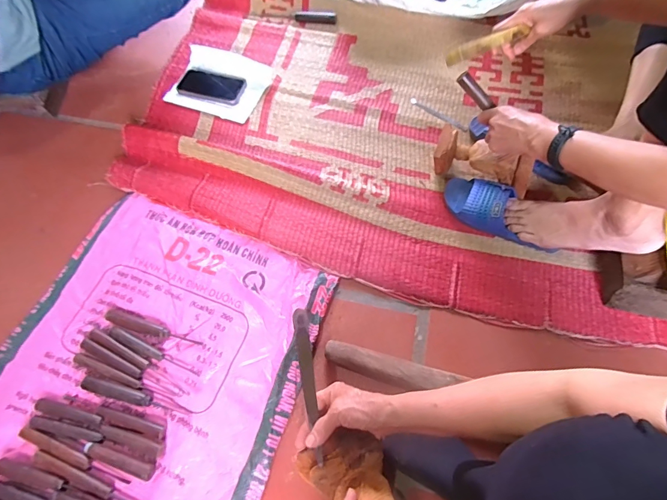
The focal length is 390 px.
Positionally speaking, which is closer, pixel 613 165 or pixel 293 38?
pixel 613 165

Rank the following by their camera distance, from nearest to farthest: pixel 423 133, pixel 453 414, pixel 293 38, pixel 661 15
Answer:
pixel 453 414 → pixel 661 15 → pixel 423 133 → pixel 293 38

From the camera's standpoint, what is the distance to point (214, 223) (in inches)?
28.68

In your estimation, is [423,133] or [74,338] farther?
[423,133]

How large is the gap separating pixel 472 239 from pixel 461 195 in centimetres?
8.6

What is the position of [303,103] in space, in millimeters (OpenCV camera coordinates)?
(-67, -326, 861)

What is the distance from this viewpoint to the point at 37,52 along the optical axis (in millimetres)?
723

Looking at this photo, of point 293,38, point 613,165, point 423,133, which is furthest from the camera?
point 293,38

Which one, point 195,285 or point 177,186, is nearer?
point 195,285

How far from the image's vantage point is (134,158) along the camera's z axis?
0.788m

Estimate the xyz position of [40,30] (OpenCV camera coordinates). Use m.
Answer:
(-0.543, -0.407, 0.717)

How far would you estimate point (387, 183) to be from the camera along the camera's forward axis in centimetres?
76.5

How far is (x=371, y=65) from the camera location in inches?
35.55

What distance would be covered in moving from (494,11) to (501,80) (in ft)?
0.523

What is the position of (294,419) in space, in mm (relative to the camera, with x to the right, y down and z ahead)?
(-58, 256, 584)

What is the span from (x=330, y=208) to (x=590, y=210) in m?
0.430

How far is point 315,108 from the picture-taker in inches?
33.52

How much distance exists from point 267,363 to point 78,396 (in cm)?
29.7

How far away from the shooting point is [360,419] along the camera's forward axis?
470mm

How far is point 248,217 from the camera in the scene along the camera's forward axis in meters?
0.727

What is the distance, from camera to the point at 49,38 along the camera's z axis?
0.734 metres

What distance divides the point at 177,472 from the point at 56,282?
394 mm

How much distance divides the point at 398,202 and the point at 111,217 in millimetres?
546
